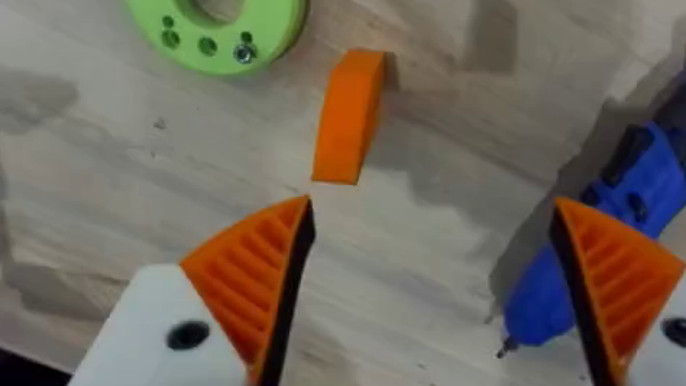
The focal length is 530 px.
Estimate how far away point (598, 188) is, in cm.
28.9
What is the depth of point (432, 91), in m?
0.298
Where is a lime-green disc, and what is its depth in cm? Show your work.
Position in the image: (219, 48)
Endpoints: (130, 8), (306, 8)
Apparent size = 306 − 130 = 176 px
Actual size ≈ 8.8 cm
Depth = focal length × actual size / apparent size = 530 × 8.8 / 176 = 26.5 cm
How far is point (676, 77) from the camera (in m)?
0.287
